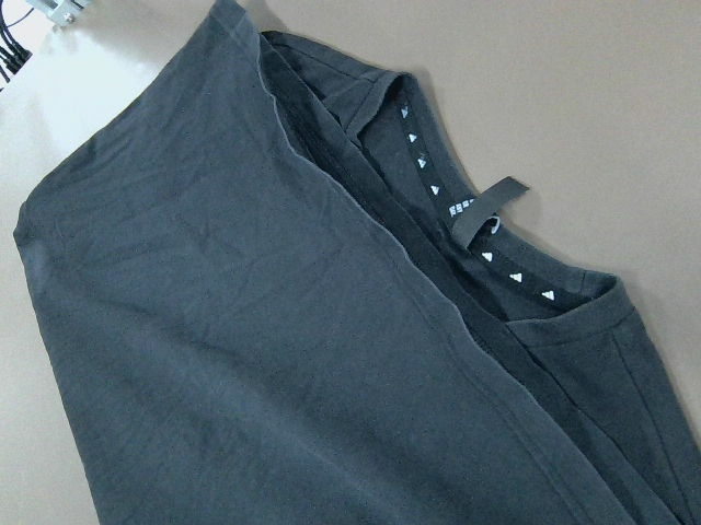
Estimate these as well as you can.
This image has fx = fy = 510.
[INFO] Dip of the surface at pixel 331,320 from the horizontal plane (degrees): 3
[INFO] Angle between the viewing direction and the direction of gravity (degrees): 32
